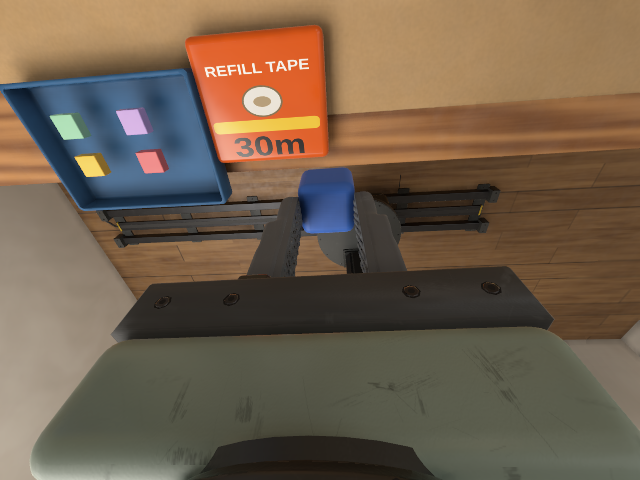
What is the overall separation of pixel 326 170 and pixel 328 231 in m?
0.04

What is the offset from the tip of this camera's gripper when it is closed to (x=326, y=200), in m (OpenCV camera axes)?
(-0.001, -0.004, -0.008)

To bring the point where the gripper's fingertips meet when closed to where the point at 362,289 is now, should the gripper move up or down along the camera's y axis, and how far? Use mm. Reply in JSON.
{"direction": "down", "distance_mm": 34}

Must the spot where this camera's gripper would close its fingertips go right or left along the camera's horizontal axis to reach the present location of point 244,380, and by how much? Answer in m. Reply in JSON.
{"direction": "left", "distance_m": 0.020}

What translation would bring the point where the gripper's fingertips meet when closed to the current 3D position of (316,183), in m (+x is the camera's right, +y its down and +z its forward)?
(-0.007, -0.014, -0.008)

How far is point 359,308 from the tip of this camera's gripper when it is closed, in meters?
0.10

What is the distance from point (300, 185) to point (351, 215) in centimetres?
3.7

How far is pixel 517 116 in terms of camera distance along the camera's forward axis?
47.9 cm

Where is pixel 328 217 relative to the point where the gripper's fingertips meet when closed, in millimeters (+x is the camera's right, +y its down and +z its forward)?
(1, 6, -1)

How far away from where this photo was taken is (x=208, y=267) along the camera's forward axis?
1.76m

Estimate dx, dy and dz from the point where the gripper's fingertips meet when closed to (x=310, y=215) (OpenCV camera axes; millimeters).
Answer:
(-11, 5, -2)

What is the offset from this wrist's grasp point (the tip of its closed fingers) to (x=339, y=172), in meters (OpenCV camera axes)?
(0.008, -0.023, 0.003)

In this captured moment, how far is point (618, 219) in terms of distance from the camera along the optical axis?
1.46 meters

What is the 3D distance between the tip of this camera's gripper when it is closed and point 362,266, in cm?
5.7

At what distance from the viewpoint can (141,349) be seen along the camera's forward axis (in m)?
0.06

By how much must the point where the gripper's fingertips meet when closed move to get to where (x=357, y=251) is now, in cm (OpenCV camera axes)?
(18.7, 7.9, 116.0)

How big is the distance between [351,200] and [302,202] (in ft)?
0.10

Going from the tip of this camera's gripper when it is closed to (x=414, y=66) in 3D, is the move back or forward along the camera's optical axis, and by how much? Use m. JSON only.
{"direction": "forward", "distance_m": 0.274}

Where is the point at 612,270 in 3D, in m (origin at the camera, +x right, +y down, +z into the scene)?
(1.891, 0.197, 1.669)

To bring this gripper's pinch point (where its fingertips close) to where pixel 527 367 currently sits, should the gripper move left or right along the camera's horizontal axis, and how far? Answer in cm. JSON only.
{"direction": "right", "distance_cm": 3.6}
